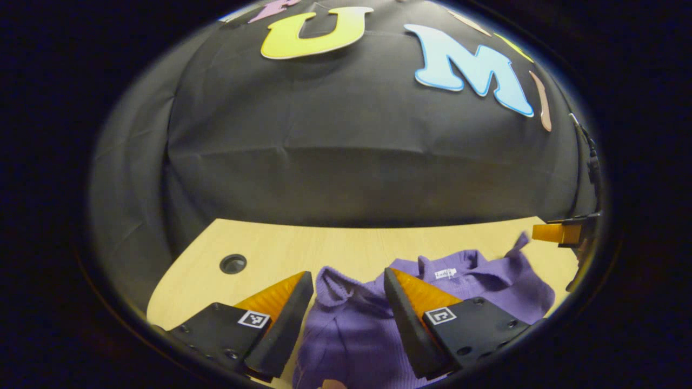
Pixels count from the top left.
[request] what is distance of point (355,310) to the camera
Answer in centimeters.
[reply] 18.1 cm.
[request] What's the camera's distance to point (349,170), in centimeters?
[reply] It's roughly 40.9 cm from the lens.
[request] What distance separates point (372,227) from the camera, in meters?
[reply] About 0.463 m.
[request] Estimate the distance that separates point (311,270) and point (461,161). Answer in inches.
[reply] ~17.5 in
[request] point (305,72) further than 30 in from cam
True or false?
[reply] False
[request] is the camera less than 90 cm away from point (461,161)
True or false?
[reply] True
